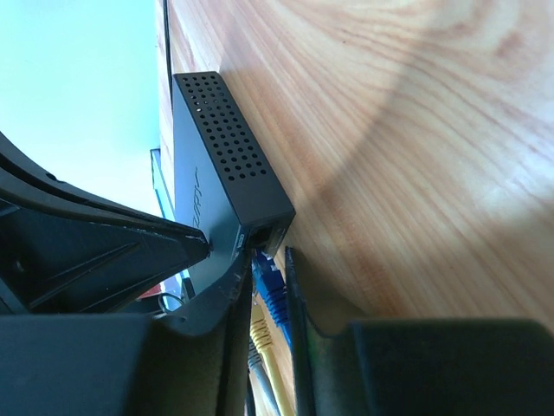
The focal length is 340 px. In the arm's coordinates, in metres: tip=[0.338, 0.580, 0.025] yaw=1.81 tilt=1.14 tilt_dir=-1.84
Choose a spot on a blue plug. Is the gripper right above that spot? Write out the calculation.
Blue plug: pixel (269, 287)
Where the gripper would land: (271, 252)
Error right in the image ≈ 0.009 m
Error up in the image ≈ -0.010 m
Image right, in the arm's axes = (cos(yaw), sin(yaw)) = (cos(1.81), sin(1.81)) = (-0.237, 0.972)
Image up, in the arm's axes = (-sin(yaw), cos(yaw)) = (-0.972, -0.237)
Move = error right × image right + error up × image up = 0.009 × (-0.237, 0.972) + (-0.010) × (-0.972, -0.237) = (0.008, 0.011) m
Goal = tip + move = (0.338, 0.580) + (0.008, 0.011) = (0.346, 0.591) m
Length of the move = √(0.008² + 0.011²) = 0.014 m
Lined up (within 0.02 m)? 0.014 < 0.02, so yes
